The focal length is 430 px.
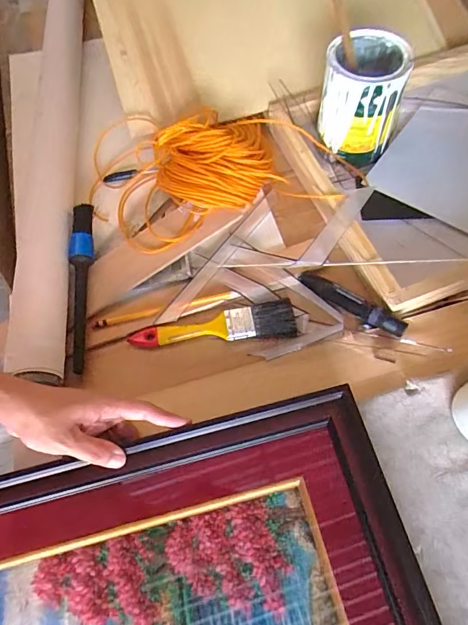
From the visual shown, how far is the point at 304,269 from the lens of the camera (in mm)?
519

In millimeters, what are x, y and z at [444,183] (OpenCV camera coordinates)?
(350, -214, 711)

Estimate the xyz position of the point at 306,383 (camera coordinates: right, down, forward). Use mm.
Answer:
(80, 79, 475)

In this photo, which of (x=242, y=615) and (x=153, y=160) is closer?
(x=242, y=615)

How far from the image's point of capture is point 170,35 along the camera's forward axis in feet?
2.105

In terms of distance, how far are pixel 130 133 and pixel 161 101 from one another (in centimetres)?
10.6

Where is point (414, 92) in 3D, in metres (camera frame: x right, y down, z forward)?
(0.294, -0.358, 0.697)

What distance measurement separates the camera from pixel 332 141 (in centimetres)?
59.2

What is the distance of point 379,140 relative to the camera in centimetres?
59.1

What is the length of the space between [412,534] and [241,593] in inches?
6.57

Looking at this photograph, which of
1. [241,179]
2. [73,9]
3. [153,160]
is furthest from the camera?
[73,9]

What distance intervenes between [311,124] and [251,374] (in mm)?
398

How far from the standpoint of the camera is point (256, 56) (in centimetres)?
101.1

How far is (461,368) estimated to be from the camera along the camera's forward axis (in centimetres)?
46.4

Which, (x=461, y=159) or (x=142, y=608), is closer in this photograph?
(x=142, y=608)

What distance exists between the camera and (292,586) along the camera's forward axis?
0.379 m

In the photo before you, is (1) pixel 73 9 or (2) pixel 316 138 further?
(1) pixel 73 9

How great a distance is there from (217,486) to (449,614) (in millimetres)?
238

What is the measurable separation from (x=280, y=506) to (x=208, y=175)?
1.309 ft

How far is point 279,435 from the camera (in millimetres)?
425

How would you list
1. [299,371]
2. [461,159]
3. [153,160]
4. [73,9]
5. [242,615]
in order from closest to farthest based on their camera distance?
[242,615], [299,371], [153,160], [461,159], [73,9]

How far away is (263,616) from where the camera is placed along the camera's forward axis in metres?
0.371

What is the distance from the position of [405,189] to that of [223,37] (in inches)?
21.94
